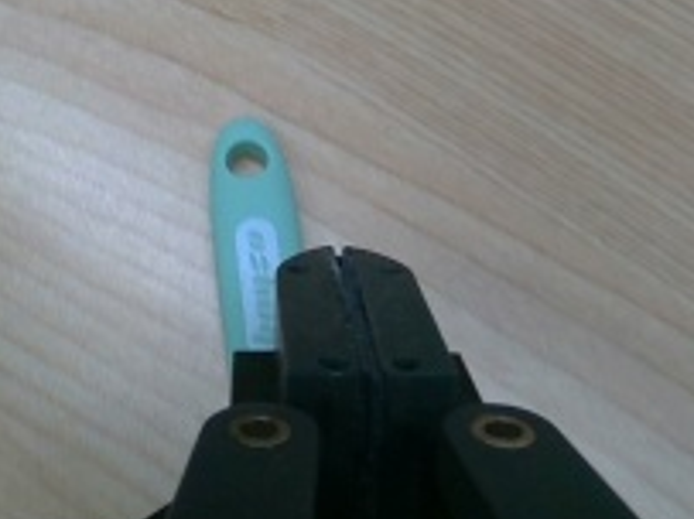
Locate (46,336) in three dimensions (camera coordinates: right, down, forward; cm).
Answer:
(-5.3, 1.4, 12.7)

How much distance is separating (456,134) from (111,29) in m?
0.072

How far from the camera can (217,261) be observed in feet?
0.430

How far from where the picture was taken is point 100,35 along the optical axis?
146 mm

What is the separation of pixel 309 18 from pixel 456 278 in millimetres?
60

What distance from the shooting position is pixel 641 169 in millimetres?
144

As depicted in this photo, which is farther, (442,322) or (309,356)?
(442,322)

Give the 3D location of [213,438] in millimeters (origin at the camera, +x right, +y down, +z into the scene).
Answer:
(-13, 17, 69)

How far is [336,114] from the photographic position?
0.144m

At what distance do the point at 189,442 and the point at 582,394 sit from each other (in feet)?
0.220

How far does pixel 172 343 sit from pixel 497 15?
9.1 centimetres

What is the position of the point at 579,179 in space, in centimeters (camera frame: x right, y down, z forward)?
(4.3, -1.5, 14.2)

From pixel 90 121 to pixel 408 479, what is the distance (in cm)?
9.7

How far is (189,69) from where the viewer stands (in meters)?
0.145

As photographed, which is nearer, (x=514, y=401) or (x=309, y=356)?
(x=309, y=356)

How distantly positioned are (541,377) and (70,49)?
109 mm

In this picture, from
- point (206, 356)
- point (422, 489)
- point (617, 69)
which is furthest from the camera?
point (617, 69)

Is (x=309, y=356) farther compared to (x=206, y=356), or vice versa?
(x=206, y=356)

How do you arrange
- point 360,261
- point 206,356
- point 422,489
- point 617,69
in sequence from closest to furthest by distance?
point 422,489 < point 360,261 < point 206,356 < point 617,69

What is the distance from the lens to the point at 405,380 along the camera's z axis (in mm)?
77

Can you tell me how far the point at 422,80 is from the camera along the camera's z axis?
5.79 inches

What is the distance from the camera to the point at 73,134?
5.47 inches

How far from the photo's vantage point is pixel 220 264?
0.130 m
